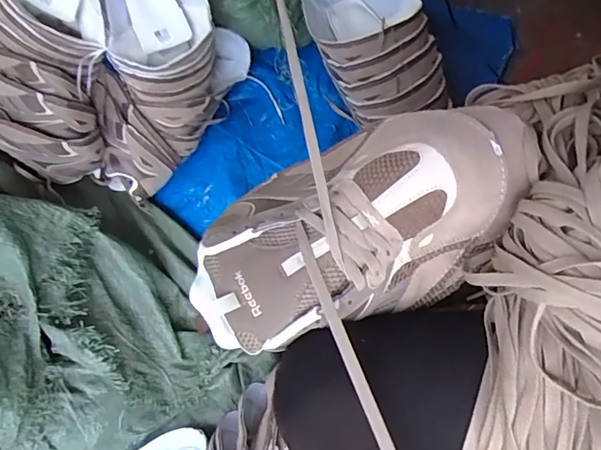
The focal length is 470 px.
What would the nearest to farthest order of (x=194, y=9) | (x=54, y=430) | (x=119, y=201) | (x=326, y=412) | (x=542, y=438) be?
1. (x=542, y=438)
2. (x=326, y=412)
3. (x=54, y=430)
4. (x=194, y=9)
5. (x=119, y=201)

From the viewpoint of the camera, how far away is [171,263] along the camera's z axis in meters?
0.839

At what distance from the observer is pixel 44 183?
77.2cm

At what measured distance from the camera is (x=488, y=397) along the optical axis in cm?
28.3

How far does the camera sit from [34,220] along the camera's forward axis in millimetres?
692

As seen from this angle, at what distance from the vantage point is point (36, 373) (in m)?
0.666

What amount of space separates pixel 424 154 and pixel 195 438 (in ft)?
2.126

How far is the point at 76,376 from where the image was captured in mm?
699

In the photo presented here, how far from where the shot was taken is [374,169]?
1.029 ft

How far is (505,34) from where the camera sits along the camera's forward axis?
872mm

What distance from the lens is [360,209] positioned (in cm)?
31.6

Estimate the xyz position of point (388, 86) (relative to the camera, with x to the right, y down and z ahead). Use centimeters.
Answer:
(13.9, -21.9, 73.8)

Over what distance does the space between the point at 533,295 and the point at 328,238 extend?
12.8cm

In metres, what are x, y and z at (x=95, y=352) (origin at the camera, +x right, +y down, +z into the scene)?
(-0.305, 0.191, 0.695)

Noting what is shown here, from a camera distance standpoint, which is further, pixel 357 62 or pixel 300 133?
pixel 300 133

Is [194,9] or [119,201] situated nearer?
[194,9]

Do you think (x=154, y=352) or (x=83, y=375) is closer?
(x=83, y=375)

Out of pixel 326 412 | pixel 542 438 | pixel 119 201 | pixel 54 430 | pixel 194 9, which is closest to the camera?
pixel 542 438

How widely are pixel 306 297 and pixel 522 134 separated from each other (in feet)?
0.571

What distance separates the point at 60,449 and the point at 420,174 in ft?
2.164

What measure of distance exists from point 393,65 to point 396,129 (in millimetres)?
457

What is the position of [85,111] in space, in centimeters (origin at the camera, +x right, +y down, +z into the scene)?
(-35.9, -19.0, 77.6)

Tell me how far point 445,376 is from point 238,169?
517 mm
